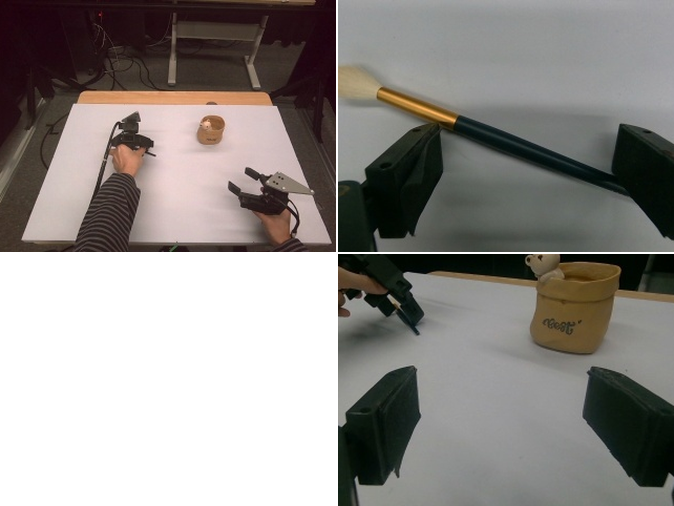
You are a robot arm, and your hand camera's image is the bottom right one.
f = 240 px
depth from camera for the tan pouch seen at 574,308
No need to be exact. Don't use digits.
twenty-three centimetres
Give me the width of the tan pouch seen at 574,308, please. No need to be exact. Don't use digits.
seven centimetres
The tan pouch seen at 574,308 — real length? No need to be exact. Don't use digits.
ten centimetres
